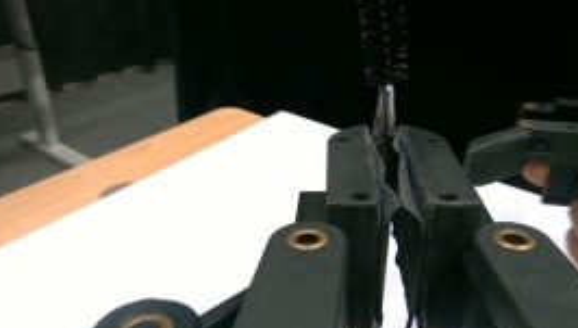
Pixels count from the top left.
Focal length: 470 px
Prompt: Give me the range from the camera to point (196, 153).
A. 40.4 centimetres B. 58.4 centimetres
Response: B.

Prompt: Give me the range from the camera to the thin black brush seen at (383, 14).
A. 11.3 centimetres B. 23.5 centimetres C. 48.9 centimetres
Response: A.

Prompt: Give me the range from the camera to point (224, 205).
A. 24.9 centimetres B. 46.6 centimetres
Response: B.

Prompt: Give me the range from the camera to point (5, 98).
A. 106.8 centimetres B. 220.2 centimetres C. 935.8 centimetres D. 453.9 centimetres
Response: B.

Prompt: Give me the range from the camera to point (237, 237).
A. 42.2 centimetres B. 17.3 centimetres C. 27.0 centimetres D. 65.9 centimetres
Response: A.

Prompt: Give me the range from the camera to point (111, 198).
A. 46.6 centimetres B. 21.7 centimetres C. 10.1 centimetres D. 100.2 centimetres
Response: A.

